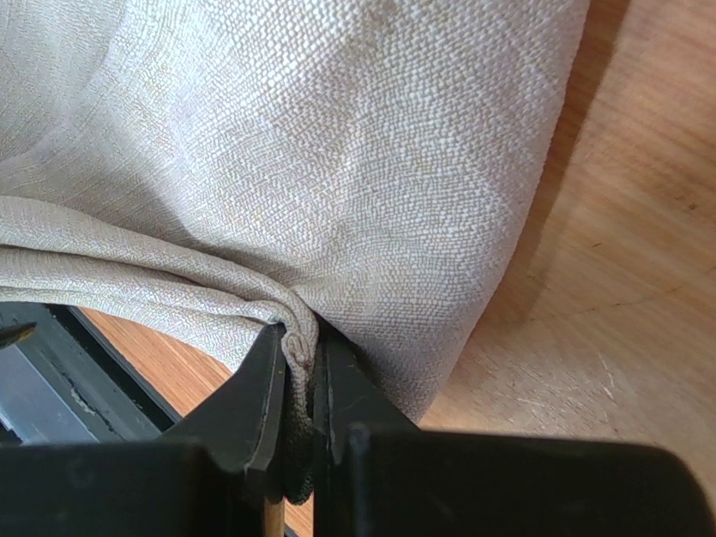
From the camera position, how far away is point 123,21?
0.146 metres

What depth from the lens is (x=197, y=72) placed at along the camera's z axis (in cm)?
12.8

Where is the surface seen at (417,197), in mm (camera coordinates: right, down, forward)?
(11, -14, 110)

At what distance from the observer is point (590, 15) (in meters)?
0.083

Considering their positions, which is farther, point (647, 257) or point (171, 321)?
point (171, 321)

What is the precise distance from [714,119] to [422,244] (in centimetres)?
5.2

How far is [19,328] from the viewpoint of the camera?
210 millimetres

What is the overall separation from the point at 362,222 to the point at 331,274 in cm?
1.8

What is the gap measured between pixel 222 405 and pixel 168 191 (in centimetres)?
9.4

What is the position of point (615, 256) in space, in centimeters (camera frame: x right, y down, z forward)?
(4.3, -0.2, 9.9)

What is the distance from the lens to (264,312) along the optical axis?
0.486 ft

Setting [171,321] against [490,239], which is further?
[171,321]

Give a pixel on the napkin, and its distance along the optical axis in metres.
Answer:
(273,133), 0.120 metres

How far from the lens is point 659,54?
0.265 feet

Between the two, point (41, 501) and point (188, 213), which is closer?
point (41, 501)

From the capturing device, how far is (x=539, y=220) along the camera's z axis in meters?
0.104

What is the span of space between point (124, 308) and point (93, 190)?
0.043 m

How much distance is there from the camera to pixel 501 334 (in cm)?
12.3
